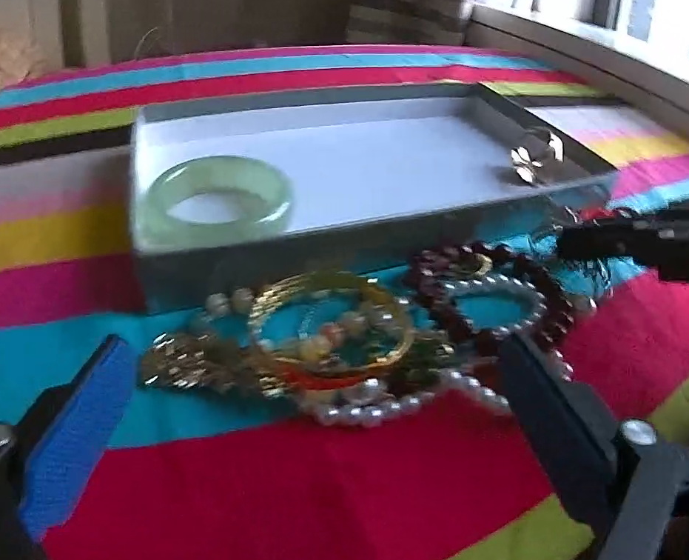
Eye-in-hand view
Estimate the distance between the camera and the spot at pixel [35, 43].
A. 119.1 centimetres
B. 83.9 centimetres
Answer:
B.
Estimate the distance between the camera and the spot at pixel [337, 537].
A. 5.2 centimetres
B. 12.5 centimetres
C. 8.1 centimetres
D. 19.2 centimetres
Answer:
B.
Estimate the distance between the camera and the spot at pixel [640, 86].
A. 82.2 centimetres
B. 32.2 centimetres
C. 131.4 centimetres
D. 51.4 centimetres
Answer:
D.
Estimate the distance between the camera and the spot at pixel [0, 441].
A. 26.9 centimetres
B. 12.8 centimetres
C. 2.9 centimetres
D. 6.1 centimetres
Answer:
D.
